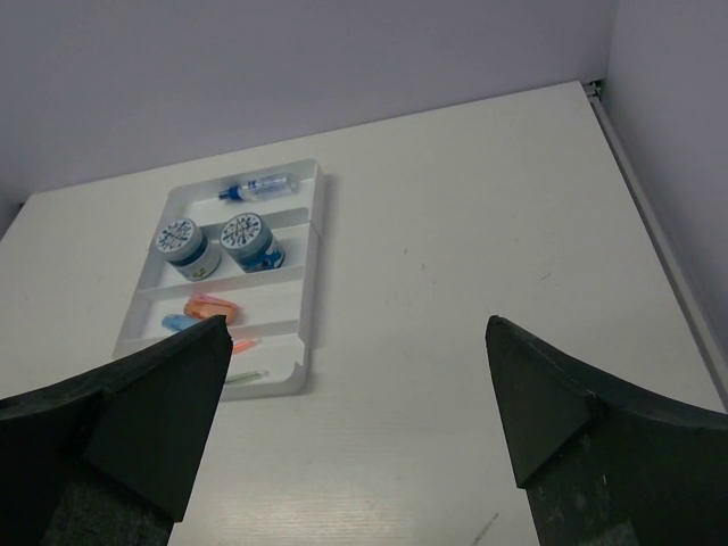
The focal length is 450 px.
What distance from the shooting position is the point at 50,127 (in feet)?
2.628

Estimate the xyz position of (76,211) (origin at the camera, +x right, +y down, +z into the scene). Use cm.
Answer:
(-57.1, -11.3, 84.9)

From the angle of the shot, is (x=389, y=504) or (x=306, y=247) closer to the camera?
(x=389, y=504)

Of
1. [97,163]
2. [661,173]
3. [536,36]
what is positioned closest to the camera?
[661,173]

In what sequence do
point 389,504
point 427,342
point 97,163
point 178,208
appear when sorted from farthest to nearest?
point 97,163 → point 178,208 → point 427,342 → point 389,504

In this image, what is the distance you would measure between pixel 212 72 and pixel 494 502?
2.339ft

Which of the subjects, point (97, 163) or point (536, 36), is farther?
point (97, 163)

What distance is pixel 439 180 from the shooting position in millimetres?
655

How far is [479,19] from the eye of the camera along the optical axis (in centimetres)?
63.7

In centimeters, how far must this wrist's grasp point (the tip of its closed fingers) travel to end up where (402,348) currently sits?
37.5

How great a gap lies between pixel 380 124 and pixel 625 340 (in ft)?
1.681

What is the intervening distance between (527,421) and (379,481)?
37.3 centimetres

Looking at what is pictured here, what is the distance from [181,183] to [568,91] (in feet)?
2.231

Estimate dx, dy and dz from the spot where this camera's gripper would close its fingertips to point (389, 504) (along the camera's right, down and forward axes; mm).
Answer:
(21, 206, 275)

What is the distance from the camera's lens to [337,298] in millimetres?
579

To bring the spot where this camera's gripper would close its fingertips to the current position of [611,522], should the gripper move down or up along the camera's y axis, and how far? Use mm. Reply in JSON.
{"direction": "down", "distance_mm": 23}

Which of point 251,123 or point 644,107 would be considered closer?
point 644,107

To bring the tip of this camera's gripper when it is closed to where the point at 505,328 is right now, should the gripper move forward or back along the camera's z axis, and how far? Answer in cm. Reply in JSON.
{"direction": "back", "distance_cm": 2.0}

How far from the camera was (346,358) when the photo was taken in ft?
1.726

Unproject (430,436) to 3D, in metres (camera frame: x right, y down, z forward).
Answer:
(0.057, 0.169, 0.451)

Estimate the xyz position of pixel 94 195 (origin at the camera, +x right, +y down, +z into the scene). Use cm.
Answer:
(-54.6, -14.6, 86.5)

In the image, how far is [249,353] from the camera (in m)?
0.562

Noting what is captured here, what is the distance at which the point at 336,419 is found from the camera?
0.487 meters

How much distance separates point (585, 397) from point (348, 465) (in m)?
0.419

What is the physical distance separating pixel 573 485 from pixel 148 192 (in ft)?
2.919

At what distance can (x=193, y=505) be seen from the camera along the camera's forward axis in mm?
470

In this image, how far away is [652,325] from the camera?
0.456 meters
